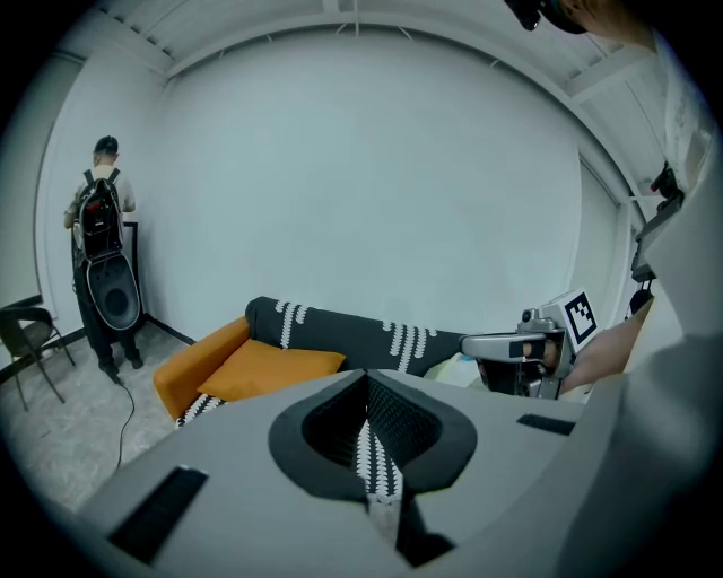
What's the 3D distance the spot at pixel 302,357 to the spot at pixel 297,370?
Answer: 81 millimeters
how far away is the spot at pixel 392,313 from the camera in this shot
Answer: 893 millimeters
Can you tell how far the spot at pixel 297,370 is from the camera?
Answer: 607 millimeters
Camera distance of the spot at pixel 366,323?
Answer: 870 millimeters
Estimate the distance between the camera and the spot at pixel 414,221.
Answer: 799 millimeters
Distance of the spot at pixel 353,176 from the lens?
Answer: 766 millimeters
